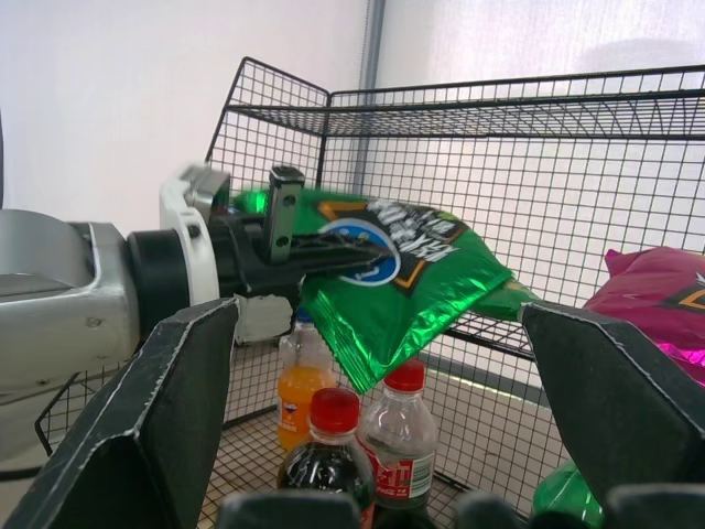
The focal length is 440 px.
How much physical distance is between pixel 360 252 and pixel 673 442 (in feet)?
0.55

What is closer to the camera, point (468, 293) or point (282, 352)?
point (468, 293)

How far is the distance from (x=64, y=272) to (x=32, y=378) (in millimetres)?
39

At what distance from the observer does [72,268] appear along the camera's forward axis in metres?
0.15

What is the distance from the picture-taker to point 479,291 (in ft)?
0.68

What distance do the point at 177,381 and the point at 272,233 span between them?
0.388 feet

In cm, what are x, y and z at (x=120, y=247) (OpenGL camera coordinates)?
(-8.9, 0.6, -17.1)

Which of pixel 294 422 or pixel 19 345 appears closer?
pixel 19 345

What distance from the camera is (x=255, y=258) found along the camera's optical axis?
0.18 meters

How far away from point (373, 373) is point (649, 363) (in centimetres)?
13.1

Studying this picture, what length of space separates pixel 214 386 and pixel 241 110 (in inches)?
14.07

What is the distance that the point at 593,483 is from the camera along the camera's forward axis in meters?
0.08

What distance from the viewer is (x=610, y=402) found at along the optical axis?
72 mm

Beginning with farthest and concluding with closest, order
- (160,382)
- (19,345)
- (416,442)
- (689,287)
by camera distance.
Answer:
(416,442), (689,287), (19,345), (160,382)

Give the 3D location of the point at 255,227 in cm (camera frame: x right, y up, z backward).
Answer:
(-4.2, 1.6, -19.7)

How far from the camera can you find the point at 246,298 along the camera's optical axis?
0.18m

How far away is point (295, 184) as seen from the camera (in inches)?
6.82

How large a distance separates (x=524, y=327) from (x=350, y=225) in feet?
0.52

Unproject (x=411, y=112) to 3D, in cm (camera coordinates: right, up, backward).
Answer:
(4.7, 10.9, -31.6)

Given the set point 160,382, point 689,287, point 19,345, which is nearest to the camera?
point 160,382

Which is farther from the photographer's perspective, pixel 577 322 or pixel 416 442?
pixel 416 442

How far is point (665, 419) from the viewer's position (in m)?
0.06

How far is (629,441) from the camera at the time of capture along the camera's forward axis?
68 mm
